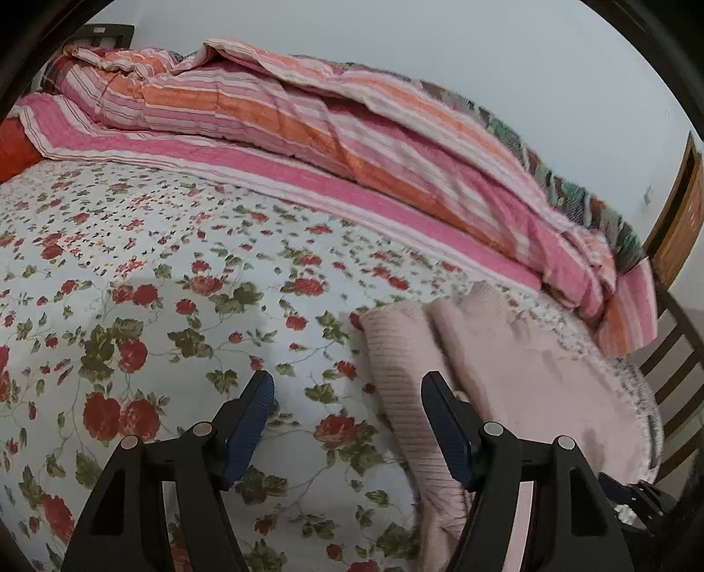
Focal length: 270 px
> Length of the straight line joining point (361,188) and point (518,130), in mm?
505 millimetres
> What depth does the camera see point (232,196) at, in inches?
10.3 inches
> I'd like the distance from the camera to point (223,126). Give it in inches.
12.3 inches
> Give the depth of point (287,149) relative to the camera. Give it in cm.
35.1 centimetres
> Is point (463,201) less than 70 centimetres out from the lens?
yes
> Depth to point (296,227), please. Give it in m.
0.266 metres
